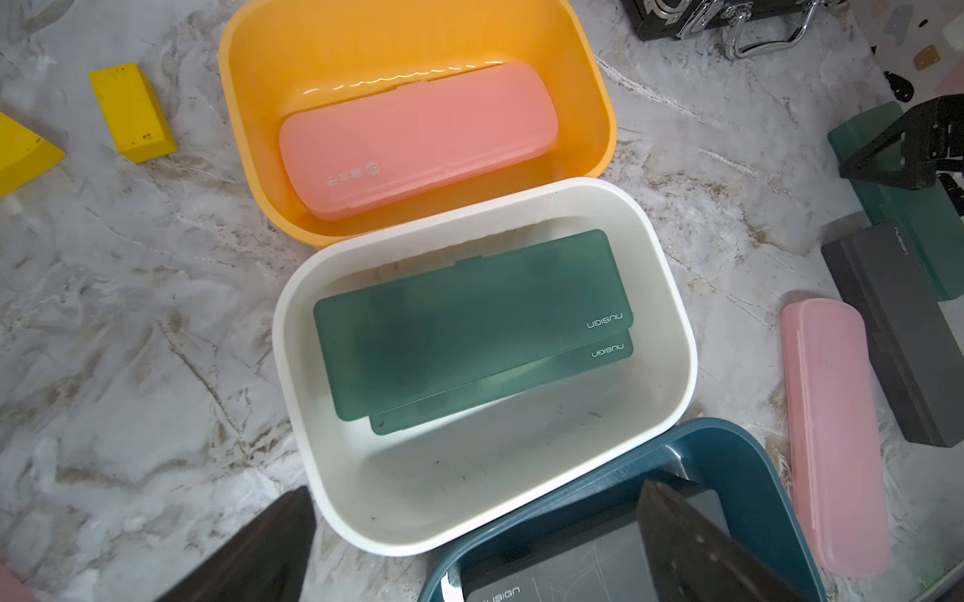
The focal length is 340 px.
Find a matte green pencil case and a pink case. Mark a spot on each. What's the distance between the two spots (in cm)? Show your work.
Matte green pencil case: pixel (419, 335), depth ≈ 20.2 cm
Pink case: pixel (376, 149), depth ≈ 25.0 cm
Gap in the image plane ≈ 13.2 cm
Depth gap = 25.0 - 20.2 = 4.8 cm
Distance = √(gap in the image plane² + depth gap²) = √(13.2² + 4.8²) = 14.0 cm
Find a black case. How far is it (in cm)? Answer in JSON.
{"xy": [871, 260], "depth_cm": 31.9}
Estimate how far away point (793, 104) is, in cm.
36.8
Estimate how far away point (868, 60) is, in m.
0.402
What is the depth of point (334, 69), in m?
0.261
